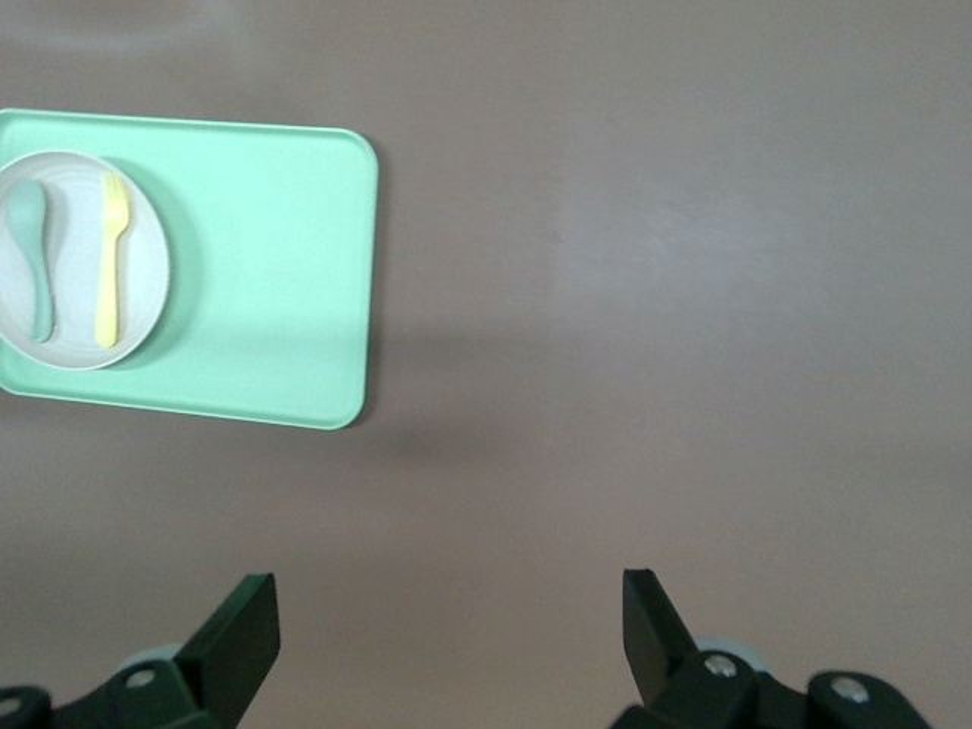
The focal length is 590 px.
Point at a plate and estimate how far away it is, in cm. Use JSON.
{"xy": [69, 175], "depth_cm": 53.4}
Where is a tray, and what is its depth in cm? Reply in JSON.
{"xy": [265, 208], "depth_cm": 52.5}
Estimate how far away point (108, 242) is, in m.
0.535
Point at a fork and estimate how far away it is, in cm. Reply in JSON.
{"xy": [116, 198], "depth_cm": 52.8}
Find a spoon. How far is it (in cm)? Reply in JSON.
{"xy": [25, 201], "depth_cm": 52.5}
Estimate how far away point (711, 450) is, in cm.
51.0
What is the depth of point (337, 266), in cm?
52.5
